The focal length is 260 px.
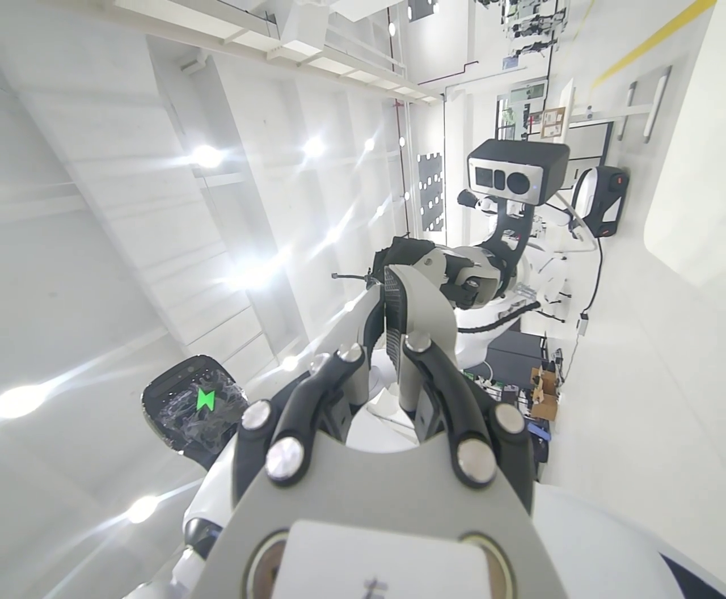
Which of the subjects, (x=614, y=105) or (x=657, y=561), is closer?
(x=657, y=561)

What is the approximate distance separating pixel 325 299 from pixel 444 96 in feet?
21.929

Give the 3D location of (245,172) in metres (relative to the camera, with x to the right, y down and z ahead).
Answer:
(-2.406, -1.860, 4.339)

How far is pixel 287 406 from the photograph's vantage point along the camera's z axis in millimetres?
70

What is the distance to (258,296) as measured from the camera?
4.827 meters

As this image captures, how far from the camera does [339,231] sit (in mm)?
5936

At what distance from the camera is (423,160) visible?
26.001 feet

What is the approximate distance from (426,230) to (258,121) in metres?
5.453

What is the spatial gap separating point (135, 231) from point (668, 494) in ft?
18.051

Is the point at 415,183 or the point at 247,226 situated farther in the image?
the point at 415,183

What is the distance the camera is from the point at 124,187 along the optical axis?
3185 mm

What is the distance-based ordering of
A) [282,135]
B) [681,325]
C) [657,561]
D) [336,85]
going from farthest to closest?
[336,85] → [282,135] → [681,325] → [657,561]

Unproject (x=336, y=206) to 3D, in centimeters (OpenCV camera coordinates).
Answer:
(-111.2, -170.2, 582.3)

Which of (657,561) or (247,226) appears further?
(247,226)

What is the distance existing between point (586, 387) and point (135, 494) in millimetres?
6043

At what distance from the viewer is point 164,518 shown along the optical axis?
3.777 meters

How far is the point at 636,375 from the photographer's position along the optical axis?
187.5 cm

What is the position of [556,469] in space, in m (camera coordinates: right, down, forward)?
(2.503, 2.758, 3.684)

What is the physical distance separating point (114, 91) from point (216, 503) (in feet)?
15.817

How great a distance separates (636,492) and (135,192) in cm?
576.6

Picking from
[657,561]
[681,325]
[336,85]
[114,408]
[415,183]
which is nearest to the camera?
[657,561]

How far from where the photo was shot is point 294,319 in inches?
208.40

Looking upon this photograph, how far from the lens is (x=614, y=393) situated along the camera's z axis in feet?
7.141
